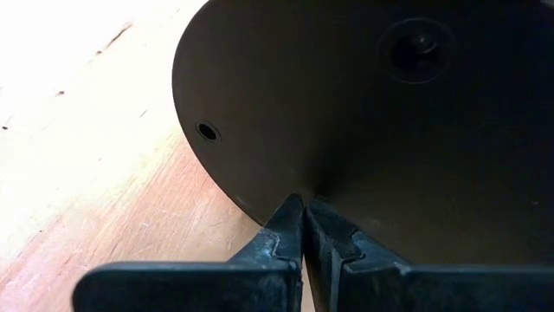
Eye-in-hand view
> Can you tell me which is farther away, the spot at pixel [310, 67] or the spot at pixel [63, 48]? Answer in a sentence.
The spot at pixel [63, 48] is further away.
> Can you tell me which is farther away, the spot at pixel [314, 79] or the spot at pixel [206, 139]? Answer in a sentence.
The spot at pixel [206, 139] is further away.
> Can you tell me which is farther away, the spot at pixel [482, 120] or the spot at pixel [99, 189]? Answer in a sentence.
The spot at pixel [99, 189] is further away.
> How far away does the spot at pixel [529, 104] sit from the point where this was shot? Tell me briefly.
Depth: 0.058 m.
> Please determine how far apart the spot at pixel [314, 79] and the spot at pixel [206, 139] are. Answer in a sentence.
It comes to 0.063 m.
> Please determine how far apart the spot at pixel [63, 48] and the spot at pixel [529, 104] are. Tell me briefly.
approx 0.223 m
